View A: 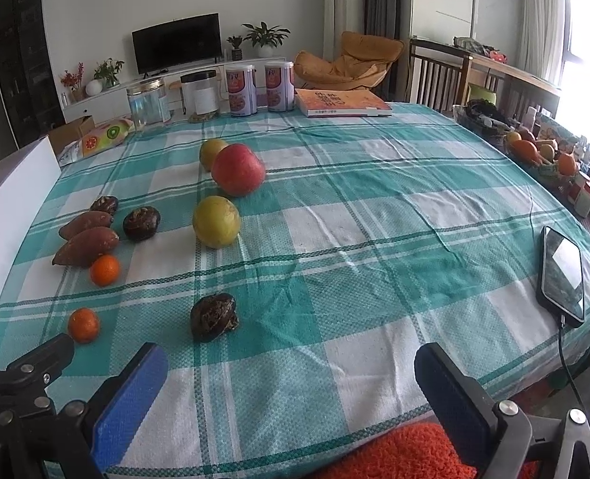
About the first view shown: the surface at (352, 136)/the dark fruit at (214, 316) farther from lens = surface at (352, 136)
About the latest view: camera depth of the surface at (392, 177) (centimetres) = 40.5
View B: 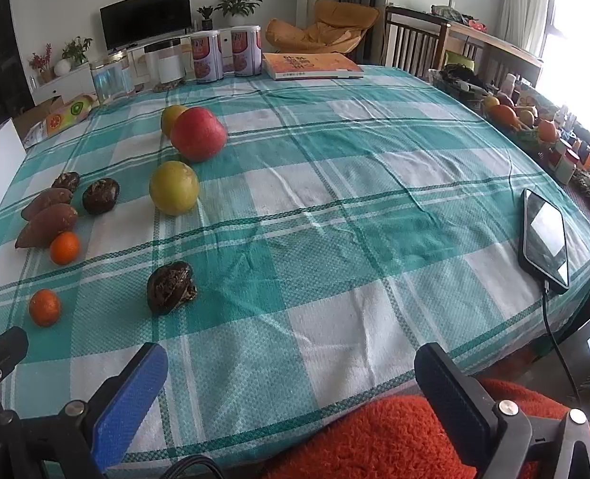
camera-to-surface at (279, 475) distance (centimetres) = 12.0
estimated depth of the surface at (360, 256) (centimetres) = 23.9
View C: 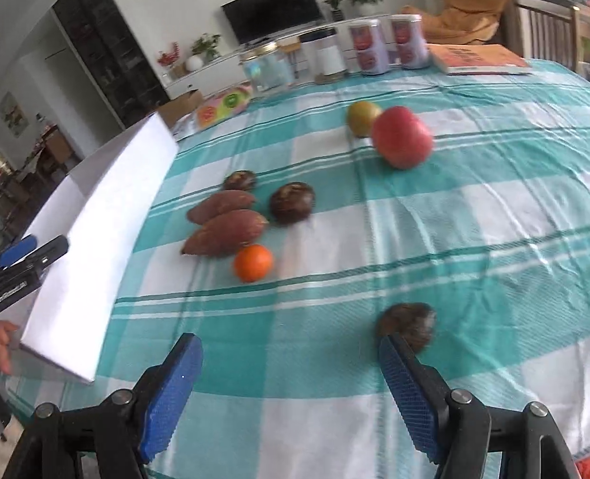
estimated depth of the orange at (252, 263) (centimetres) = 24.2
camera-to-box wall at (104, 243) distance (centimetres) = 31.6
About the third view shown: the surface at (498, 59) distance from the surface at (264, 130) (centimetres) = 50.5
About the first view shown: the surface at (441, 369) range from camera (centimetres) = 8.3
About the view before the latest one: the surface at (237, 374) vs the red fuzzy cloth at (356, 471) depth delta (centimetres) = 6.4
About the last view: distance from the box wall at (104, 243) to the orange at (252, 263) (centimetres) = 22.0
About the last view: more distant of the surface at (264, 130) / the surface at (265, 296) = surface at (264, 130)
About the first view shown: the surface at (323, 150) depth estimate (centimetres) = 46.5
